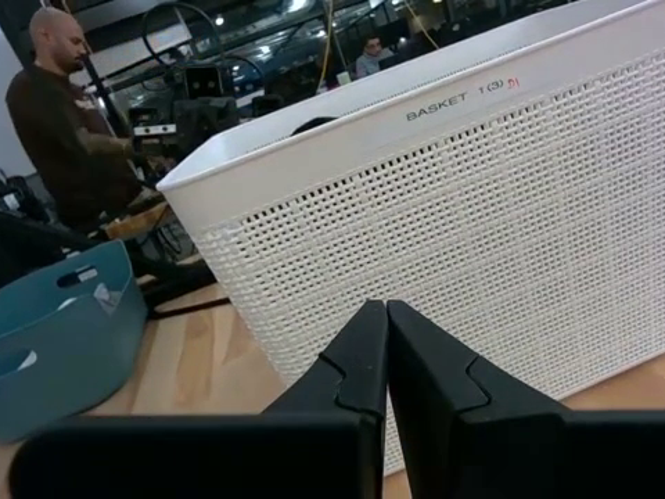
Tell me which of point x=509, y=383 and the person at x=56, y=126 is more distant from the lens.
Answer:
the person at x=56, y=126
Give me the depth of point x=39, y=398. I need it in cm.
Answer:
approximately 47.9 cm
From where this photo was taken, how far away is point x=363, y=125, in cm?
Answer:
approximately 19.2 cm
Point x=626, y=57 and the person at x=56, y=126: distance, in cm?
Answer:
approximately 199.7 cm
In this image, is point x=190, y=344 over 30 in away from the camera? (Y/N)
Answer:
N
